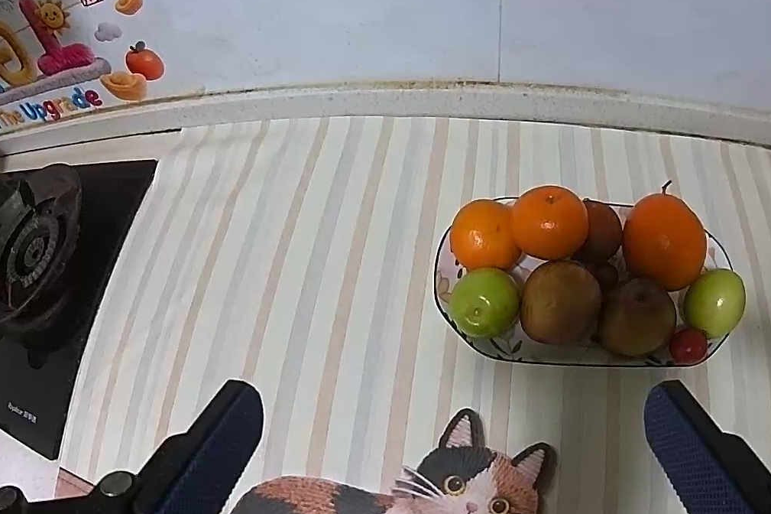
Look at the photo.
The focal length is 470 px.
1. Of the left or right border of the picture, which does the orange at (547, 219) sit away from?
left
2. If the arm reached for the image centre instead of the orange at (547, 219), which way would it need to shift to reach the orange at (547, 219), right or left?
right
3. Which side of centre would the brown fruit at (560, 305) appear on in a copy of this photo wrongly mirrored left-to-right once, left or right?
left
